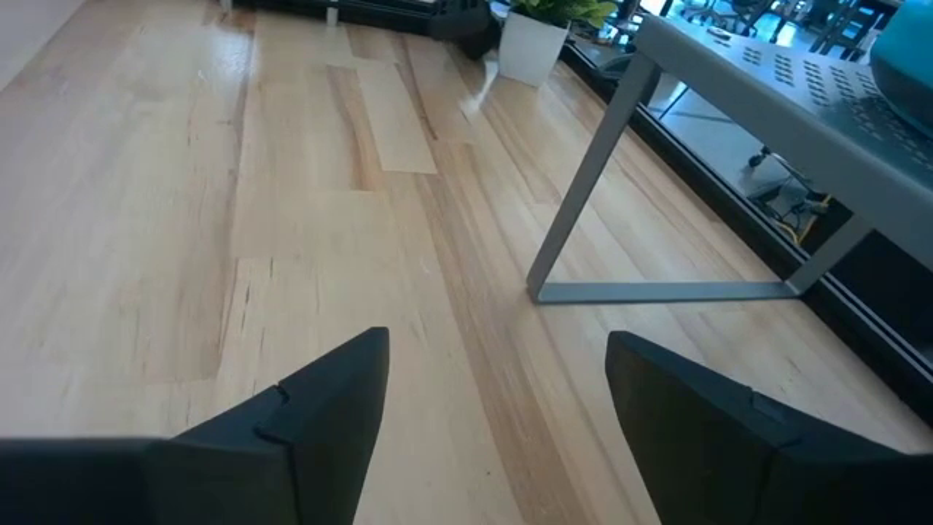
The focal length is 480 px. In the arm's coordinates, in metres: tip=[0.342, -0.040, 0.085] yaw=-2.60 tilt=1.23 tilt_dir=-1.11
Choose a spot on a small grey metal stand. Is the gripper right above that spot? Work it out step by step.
Small grey metal stand: at (776, 104)
Where the gripper would land: (427, 522)
Gap right in the image ≈ 0.067 m
Gap up in the image ≈ 0.060 m
Image right, in the arm's axes = (cos(yaw), sin(yaw)) = (cos(-2.60), sin(-2.60)) = (-0.857, -0.516)
Image up, in the arm's axes = (-sin(yaw), cos(yaw)) = (0.516, -0.857)
Move = gap right × image right + gap up × image up = 0.067 × (-0.857, -0.516) + 0.060 × (0.516, -0.857) = (-0.026, -0.086) m
Target = tip + move = (0.342, -0.040) + (-0.026, -0.086) = (0.316, -0.126) m
Distance to move = √((-0.026)² + (-0.086)²) = 0.090 m
Lined up (within 0.02 m)? 0.090 ≥ 0.02, so no
